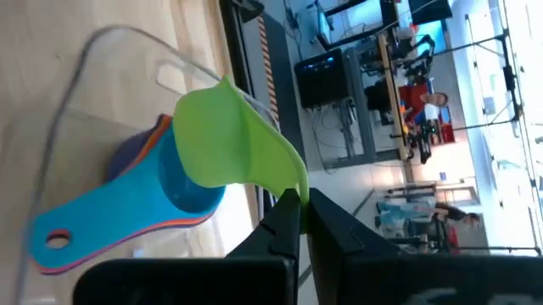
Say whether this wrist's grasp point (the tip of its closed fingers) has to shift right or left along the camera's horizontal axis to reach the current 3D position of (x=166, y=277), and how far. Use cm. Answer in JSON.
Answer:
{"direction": "left", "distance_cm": 2.5}

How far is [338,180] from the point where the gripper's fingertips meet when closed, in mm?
3322

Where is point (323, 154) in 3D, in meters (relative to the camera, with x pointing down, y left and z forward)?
(0.011, -0.510, 3.020)

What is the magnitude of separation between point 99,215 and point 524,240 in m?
4.56

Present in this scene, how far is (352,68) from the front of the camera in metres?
2.62

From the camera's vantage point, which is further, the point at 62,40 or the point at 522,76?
the point at 522,76

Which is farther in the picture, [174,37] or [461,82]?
[461,82]

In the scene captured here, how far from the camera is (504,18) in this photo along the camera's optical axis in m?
3.03

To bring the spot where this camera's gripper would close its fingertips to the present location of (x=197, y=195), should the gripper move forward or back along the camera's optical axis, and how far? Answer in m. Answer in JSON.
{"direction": "forward", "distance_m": 0.086}

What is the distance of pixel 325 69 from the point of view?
265.4cm

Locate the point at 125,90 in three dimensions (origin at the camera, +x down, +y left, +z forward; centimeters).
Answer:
(-5.6, 13.4, 24.2)

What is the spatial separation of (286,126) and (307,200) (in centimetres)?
229.7

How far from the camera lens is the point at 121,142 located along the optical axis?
23.2 centimetres

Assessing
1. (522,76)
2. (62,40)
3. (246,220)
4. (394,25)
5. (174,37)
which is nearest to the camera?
(62,40)

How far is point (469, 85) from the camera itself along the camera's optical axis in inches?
129.42

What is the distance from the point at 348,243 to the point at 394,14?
3115 mm

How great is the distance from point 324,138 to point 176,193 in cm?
295.2

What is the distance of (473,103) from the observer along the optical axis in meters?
3.29

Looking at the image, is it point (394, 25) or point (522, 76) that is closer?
point (394, 25)

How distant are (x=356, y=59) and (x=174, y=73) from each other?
261.8 centimetres

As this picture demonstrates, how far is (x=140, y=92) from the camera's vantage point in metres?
0.26

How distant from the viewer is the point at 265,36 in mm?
2318

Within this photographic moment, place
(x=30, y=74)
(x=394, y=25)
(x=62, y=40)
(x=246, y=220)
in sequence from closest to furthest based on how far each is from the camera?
(x=30, y=74)
(x=62, y=40)
(x=246, y=220)
(x=394, y=25)

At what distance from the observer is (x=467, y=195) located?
356.6 cm

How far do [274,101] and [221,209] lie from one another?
2.01 meters

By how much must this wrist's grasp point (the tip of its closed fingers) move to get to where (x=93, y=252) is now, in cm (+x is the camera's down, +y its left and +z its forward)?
(4.0, 11.8, 5.1)

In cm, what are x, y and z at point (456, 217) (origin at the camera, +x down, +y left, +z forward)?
(83.1, -233.3, 356.7)
